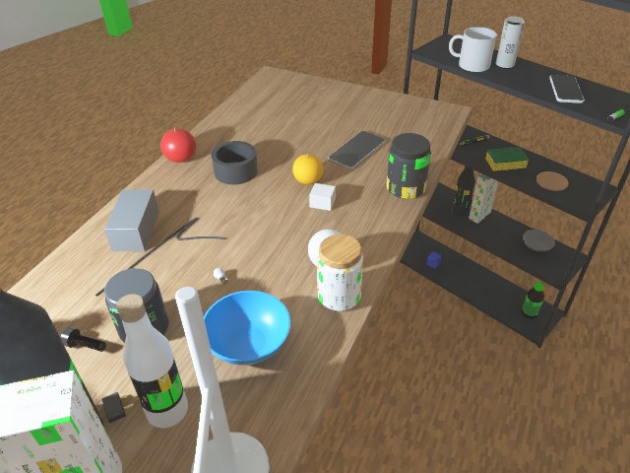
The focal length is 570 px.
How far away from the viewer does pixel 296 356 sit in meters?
0.886

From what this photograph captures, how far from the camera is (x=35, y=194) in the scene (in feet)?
8.660

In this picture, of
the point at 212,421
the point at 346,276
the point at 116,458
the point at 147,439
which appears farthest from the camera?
the point at 346,276

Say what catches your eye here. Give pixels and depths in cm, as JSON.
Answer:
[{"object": "block", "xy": [322, 196], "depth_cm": 112.6}, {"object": "charger", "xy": [115, 406], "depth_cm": 80.7}, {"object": "jar", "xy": [340, 272], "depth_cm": 88.4}]

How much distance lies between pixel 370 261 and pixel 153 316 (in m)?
0.394

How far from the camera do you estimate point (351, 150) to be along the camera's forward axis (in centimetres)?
128.8

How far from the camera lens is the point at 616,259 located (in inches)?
89.40

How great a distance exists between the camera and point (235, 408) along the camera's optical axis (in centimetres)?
82.0

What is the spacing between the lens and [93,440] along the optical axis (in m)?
0.641

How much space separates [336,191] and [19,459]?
76.7 cm

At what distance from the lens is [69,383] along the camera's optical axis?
0.604 meters

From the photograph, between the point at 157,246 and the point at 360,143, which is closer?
the point at 157,246

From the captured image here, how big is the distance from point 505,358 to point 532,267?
334mm

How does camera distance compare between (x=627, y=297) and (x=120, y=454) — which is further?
(x=627, y=297)

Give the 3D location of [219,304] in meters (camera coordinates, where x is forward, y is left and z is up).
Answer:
(0.910, 0.154, -0.110)

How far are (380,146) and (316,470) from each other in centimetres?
96.5

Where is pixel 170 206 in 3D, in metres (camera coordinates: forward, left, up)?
(1.162, 0.295, 0.061)

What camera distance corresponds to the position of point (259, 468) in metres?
0.740
